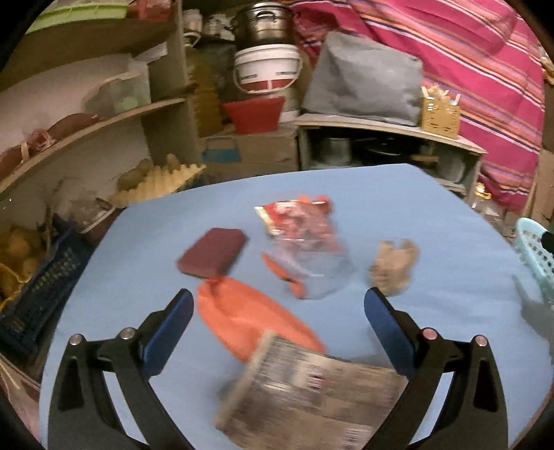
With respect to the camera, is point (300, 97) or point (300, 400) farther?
point (300, 97)

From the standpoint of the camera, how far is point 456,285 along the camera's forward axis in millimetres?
175

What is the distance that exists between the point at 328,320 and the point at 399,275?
0.250 ft

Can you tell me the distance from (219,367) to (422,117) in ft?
2.89

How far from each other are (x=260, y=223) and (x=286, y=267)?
0.14 metres

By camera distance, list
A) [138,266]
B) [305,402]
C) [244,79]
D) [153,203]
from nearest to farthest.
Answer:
[305,402]
[138,266]
[153,203]
[244,79]

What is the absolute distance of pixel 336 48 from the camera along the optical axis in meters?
0.58

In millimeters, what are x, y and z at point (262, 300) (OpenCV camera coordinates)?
(-13, 65, 181)

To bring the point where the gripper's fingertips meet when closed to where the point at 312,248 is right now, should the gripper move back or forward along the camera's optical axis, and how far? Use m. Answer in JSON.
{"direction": "forward", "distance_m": 0.063}

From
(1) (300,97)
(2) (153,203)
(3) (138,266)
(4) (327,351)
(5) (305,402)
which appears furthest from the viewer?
(1) (300,97)

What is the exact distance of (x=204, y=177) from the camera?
0.75 metres

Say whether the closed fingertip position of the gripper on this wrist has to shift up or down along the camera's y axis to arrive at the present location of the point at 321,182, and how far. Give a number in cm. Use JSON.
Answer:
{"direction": "up", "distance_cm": 11.8}

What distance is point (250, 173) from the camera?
0.71m

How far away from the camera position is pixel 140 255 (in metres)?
0.27

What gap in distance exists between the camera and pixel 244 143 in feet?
2.18

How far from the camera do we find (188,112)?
608 mm

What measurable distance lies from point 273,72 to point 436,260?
2.877 ft

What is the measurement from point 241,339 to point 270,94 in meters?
0.89

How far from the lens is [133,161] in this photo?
672 millimetres

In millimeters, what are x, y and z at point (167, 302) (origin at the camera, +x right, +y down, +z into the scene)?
(-123, 84, 206)

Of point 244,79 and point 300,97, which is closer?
point 244,79

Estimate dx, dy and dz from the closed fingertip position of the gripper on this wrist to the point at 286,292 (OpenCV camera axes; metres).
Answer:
(0.010, 0.031, 0.078)

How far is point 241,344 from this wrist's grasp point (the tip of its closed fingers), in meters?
0.07

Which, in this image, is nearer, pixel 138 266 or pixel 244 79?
pixel 138 266

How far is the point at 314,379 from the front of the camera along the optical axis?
118 millimetres

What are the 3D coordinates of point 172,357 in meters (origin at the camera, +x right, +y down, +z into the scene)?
(-0.097, 0.121, 0.153)

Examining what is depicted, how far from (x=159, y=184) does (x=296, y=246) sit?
0.61 meters
